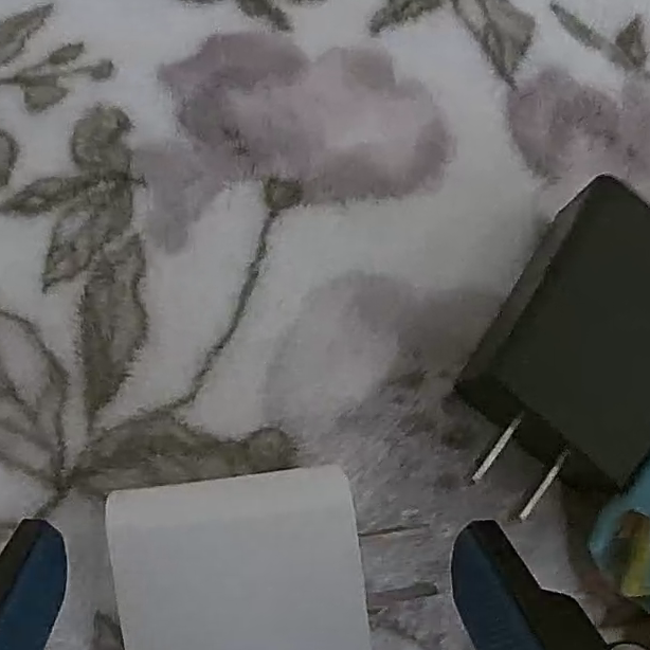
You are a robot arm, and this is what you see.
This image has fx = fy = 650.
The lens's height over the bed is 0.135 meters.
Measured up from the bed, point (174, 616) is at 0.022 meters.
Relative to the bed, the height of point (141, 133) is 0.000 meters.
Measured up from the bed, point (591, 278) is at 0.027 meters.
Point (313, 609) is 0.022 meters above the bed.
